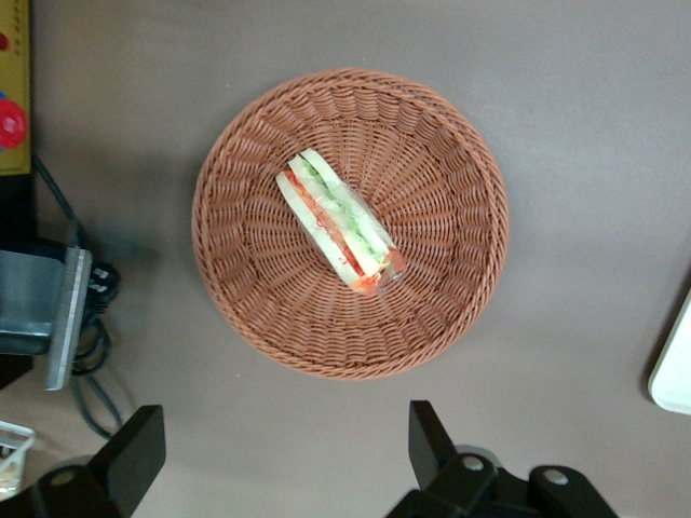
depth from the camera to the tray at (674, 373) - 0.471 m
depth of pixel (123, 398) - 0.508 m
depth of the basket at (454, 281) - 0.426 m
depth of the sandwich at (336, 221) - 0.345 m
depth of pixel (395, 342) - 0.434 m
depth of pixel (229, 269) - 0.420 m
